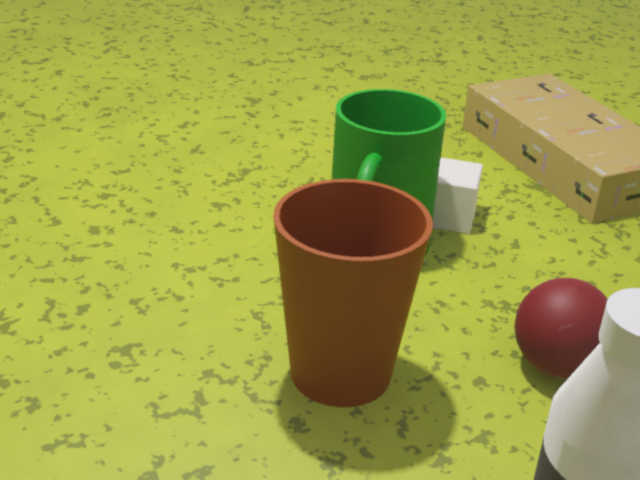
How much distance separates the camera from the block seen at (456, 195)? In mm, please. 646
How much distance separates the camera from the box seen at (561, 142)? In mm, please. 704
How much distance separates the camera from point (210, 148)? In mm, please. 755
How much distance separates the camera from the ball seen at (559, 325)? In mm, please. 497
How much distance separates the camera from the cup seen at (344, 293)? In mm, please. 449
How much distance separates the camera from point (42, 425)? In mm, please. 478
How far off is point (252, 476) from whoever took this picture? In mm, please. 455
